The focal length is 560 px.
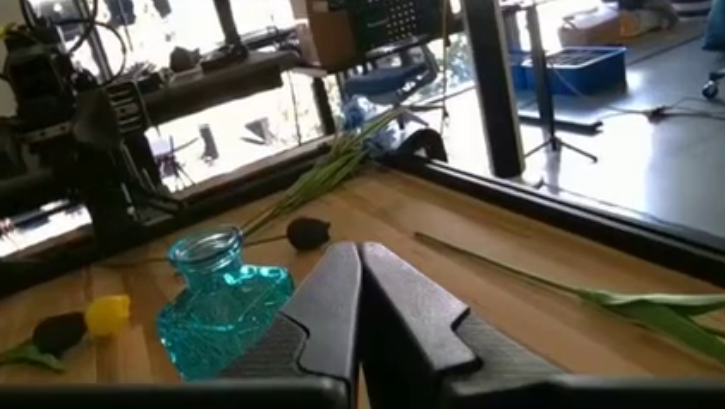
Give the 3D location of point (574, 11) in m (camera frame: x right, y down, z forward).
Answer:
(1.689, -1.554, 4.532)

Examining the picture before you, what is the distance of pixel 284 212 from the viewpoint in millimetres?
703

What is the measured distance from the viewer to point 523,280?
1.482ft

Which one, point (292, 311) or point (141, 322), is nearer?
point (292, 311)

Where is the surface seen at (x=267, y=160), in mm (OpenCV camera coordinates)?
(-149, -69, 856)

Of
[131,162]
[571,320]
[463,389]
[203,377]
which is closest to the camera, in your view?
[463,389]

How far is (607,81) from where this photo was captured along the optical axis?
12.053ft

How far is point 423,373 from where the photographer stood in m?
0.07

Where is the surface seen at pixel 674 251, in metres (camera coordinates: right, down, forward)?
(0.223, 0.033, 0.423)

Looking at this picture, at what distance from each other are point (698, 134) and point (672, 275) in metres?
2.75

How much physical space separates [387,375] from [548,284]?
1.258ft

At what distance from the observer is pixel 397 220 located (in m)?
0.60

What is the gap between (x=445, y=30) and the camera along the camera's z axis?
101.55 inches

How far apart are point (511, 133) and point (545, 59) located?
738mm

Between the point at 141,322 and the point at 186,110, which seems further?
the point at 186,110

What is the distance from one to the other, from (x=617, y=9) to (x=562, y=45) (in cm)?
64.1

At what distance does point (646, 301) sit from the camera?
0.37m

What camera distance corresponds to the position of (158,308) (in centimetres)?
54.0

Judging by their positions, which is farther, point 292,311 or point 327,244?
point 327,244

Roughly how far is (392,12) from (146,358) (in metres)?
2.27

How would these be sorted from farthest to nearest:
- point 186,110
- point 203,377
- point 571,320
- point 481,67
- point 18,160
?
point 481,67 → point 186,110 → point 18,160 → point 571,320 → point 203,377

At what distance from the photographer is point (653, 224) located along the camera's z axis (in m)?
0.46

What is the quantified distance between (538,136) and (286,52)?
91.64 inches
